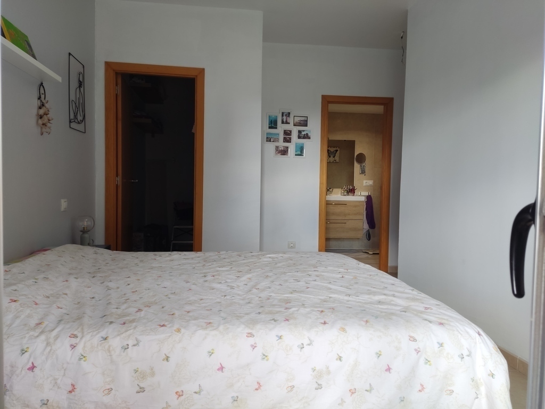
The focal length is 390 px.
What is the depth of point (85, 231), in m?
2.780
